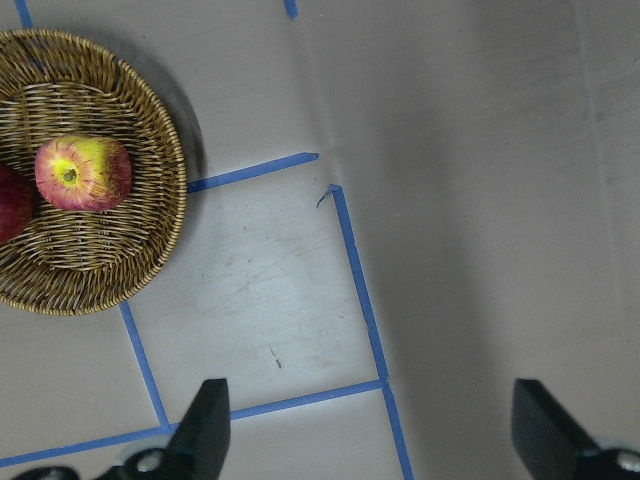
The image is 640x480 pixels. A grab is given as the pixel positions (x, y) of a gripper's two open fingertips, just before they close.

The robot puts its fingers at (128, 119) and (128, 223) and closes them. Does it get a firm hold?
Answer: No

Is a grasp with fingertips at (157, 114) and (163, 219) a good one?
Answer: No

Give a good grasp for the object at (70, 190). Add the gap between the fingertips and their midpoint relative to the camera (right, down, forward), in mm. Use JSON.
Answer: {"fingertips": [[79, 217], [87, 124]], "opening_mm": 81, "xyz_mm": [-209, -61, 405]}

